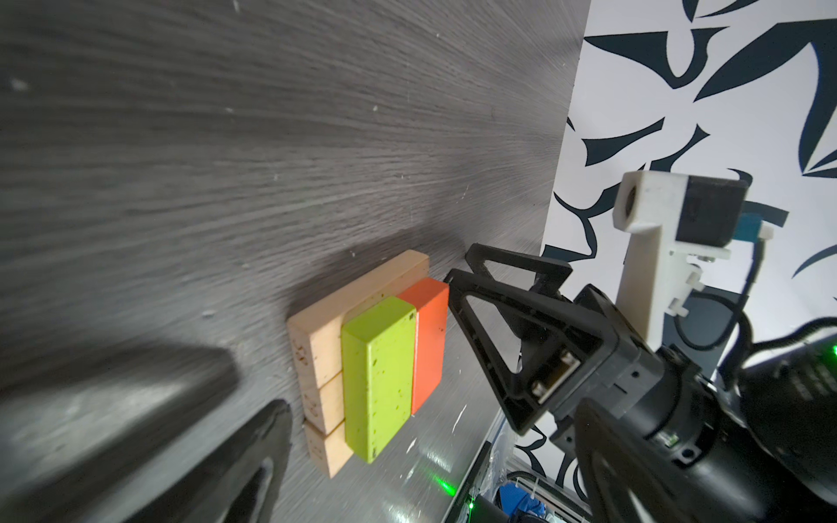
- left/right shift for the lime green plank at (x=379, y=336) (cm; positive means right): -1.7
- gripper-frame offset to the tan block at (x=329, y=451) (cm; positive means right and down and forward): [-4.1, 3.8, 1.3]
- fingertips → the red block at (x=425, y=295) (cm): 5.5
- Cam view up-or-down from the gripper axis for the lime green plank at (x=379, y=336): up
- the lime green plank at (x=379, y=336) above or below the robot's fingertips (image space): above
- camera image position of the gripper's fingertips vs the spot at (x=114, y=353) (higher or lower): lower
